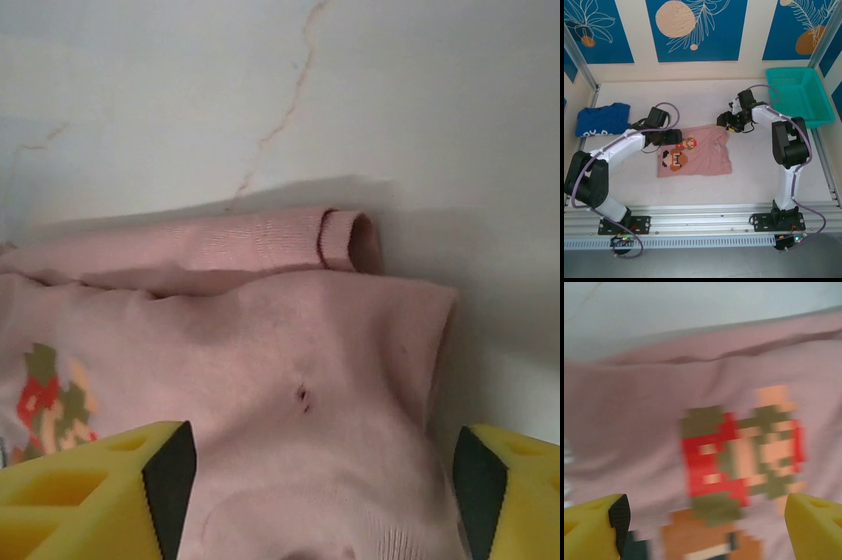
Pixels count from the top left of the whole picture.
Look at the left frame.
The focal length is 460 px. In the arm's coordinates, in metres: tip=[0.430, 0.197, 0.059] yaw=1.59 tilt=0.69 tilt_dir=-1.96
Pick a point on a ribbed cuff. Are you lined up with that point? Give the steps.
Ribbed cuff: at (338, 239)
Going straight down, the gripper lands at: (361, 416)
Offset right in the picture: about -0.019 m
Offset up in the picture: about 0.037 m
Picture right, in the arm's axes = (cos(yaw), sin(yaw)) = (cos(1.59), sin(1.59)) = (-0.019, 1.000)
Picture up, in the arm's axes = (-sin(yaw), cos(yaw)) = (-1.000, -0.019)
Move = offset right * picture right + offset up * picture up = -0.019 * (-0.019, 1.000) + 0.037 * (-1.000, -0.019) = (-0.037, -0.020) m
New position = tip + move = (0.430, 0.197) + (-0.037, -0.020) = (0.393, 0.177) m
Distance to move = sqrt((-0.037)^2 + (-0.020)^2) = 0.042 m
Lined up (within 0.02 m)? 0.042 >= 0.02, so no
